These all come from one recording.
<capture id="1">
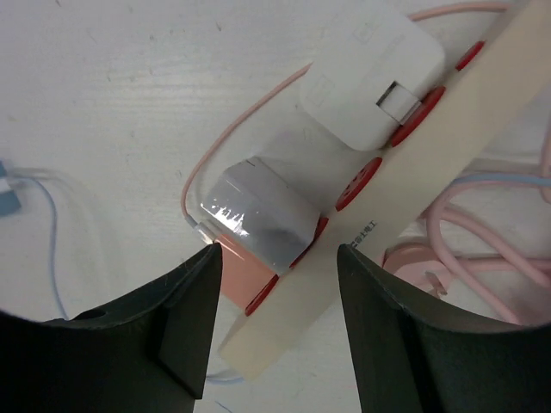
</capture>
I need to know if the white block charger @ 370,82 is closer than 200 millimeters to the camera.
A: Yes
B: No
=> A
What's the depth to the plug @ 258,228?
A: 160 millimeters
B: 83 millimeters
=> A
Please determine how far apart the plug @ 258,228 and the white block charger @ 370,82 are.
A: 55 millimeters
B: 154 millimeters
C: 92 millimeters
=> C
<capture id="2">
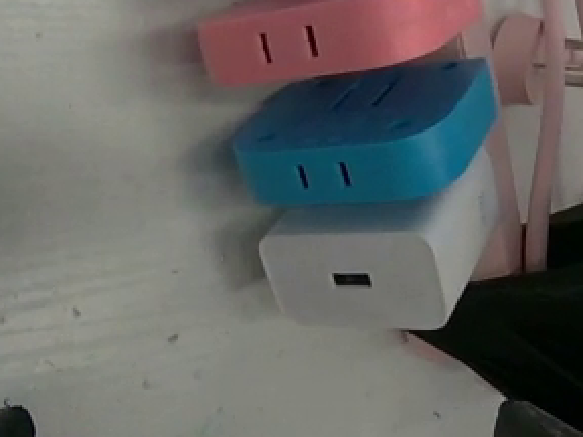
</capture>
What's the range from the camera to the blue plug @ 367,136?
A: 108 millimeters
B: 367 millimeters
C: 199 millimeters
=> C
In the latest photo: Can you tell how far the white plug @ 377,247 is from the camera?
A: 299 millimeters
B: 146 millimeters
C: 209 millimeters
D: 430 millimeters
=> C
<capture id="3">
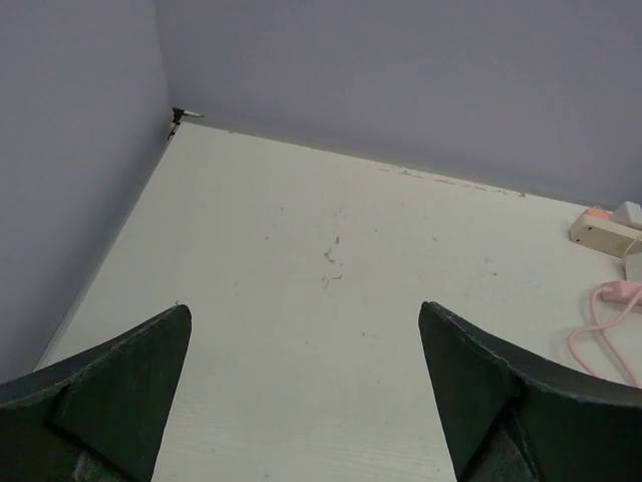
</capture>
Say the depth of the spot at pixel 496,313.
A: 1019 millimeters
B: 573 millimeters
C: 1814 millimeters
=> B
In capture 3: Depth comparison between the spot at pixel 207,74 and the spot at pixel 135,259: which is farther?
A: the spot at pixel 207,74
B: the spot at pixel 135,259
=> A
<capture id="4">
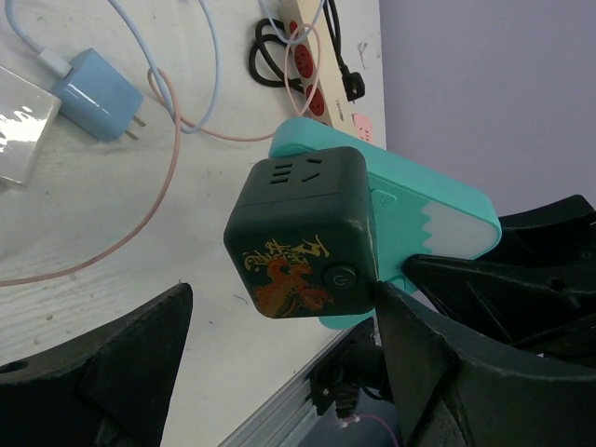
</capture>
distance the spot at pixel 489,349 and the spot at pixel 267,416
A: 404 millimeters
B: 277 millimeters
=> A
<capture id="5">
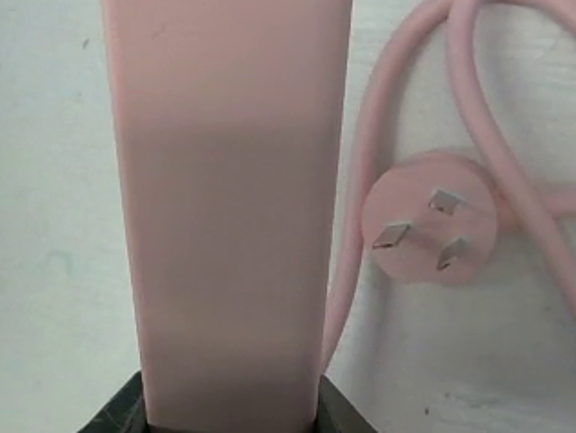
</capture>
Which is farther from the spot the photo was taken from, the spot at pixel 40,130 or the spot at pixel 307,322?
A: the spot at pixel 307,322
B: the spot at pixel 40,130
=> B
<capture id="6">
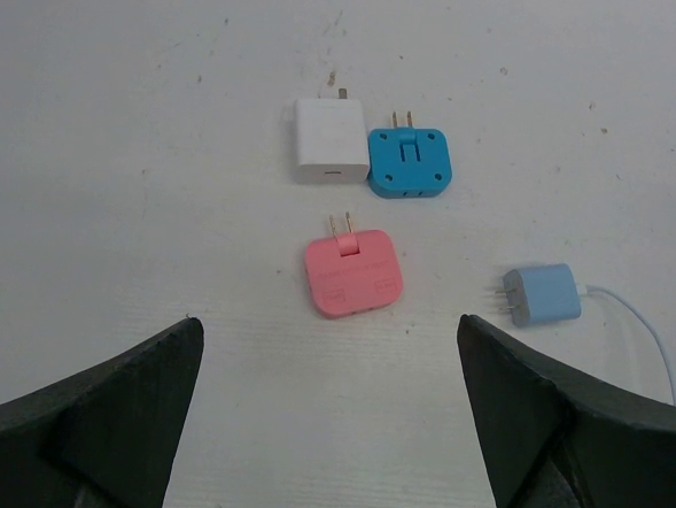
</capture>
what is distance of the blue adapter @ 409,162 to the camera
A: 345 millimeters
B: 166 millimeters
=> A
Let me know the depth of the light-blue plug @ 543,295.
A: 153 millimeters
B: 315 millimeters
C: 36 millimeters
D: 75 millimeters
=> B
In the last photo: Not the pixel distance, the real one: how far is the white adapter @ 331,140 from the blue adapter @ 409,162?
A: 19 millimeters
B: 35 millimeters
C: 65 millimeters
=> C
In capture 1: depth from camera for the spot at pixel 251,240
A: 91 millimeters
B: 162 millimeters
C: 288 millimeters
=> B
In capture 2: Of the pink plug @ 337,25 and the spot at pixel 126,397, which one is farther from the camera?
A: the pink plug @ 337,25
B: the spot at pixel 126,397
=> B
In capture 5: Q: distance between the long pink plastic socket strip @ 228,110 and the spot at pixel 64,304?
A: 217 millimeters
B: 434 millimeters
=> A
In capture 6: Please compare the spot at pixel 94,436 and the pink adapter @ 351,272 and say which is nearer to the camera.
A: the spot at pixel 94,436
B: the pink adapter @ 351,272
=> A
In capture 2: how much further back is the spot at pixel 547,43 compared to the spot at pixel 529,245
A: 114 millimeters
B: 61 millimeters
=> B
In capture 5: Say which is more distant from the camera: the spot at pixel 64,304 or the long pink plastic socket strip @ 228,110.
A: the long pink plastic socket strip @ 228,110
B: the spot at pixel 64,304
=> B
